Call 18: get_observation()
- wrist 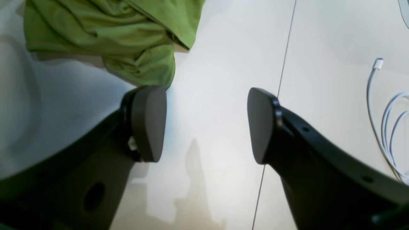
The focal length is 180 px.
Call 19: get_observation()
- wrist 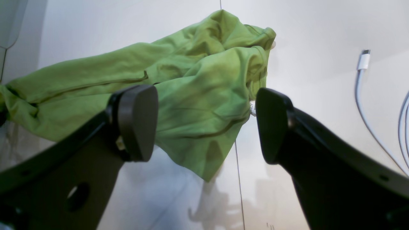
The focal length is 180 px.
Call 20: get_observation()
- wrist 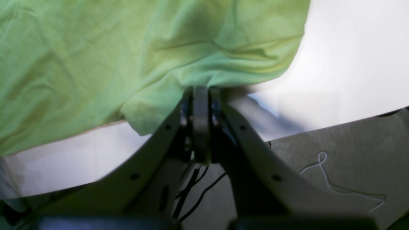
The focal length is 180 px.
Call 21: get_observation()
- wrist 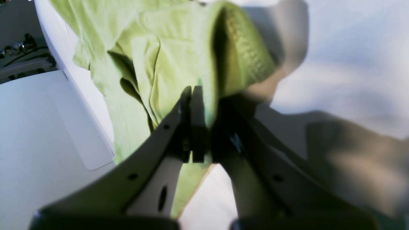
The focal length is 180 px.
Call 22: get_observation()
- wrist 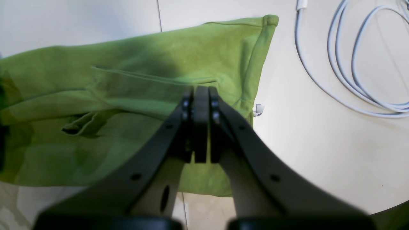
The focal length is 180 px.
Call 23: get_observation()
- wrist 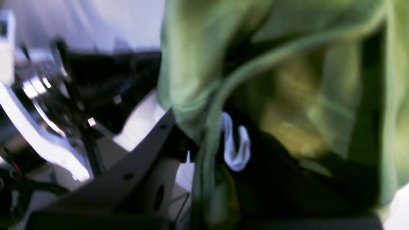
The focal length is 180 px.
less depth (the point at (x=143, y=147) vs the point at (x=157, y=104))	The point at (x=143, y=147)
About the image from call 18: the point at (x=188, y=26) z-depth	212mm
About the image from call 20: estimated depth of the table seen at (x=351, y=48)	122mm
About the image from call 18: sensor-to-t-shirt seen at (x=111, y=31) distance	165mm
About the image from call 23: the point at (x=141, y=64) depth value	155mm
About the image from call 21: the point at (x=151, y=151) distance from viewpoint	68mm
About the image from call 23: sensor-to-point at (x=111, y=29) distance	194mm
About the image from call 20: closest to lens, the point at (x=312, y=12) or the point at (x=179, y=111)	The point at (x=179, y=111)
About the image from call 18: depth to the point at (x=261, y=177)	225mm
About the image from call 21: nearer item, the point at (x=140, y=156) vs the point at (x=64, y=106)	The point at (x=140, y=156)
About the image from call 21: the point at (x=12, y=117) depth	716mm
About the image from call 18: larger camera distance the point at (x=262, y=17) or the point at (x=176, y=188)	The point at (x=262, y=17)
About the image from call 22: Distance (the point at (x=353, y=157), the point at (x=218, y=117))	221mm
